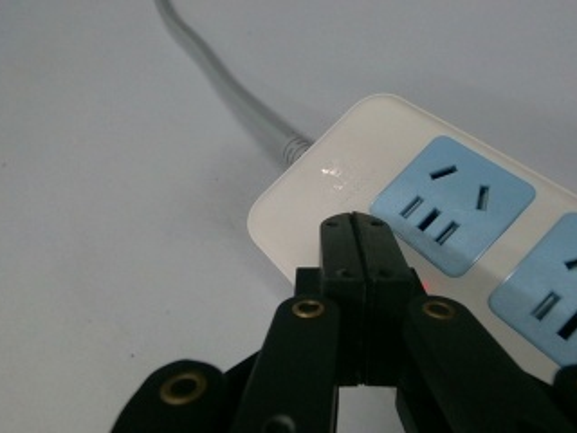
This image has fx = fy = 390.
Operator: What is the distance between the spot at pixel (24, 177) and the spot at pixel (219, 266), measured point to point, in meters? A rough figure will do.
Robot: Just about 0.16m.
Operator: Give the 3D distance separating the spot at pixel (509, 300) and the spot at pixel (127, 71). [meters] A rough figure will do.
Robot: It comes to 0.26m.
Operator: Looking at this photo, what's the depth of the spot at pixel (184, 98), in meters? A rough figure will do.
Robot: 0.22m or so.
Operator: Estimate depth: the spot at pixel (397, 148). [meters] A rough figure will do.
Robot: It's roughly 0.12m from the lens.
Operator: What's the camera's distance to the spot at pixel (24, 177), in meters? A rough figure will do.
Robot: It's about 0.25m away.
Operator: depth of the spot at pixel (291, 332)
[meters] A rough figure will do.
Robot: Around 0.06m.
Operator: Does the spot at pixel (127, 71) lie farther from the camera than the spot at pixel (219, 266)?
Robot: Yes.
